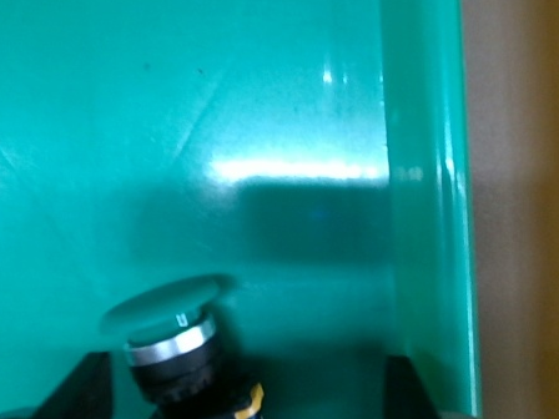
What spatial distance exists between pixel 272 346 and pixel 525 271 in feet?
0.296

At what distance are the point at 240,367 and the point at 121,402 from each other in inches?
1.83

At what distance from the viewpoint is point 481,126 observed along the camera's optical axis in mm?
161

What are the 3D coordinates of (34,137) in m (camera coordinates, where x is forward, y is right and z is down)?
(0.180, -0.091, -0.027)

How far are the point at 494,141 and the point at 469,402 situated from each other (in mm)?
84

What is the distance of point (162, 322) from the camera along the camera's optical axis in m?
0.153

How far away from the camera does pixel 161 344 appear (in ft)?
0.478

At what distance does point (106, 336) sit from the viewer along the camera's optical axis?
17.9 centimetres

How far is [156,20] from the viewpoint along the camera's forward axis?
173 millimetres

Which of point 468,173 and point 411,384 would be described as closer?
point 411,384

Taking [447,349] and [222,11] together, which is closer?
[447,349]

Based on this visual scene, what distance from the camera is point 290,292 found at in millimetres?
171

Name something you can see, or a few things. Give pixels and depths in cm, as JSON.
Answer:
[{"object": "button", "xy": [176, 323], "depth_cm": 15.1}]

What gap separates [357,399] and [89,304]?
0.103 meters

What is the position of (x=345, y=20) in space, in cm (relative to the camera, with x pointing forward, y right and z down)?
(16.6, 2.3, -6.6)

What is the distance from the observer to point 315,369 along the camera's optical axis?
171 mm

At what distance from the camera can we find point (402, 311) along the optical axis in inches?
6.53
